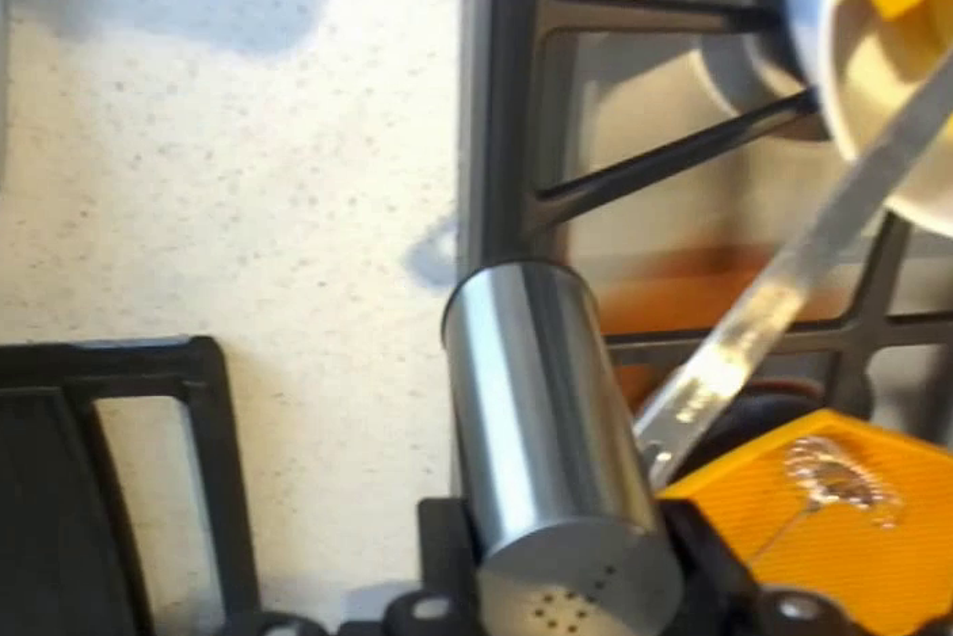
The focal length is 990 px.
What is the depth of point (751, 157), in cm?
37.6
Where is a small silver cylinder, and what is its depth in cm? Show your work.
Location: (532, 410)
Endpoints: (461, 477), (637, 451)
Size in pixels = √((637 − 461)² + (477 − 451)²) = 178 px
Actual size ≈ 2.8 cm
Depth = focal length × actual size / size in pixels = 990 × 2.8 / 178 = 15.6 cm
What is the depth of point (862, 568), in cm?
46.7
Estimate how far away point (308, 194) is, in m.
0.394
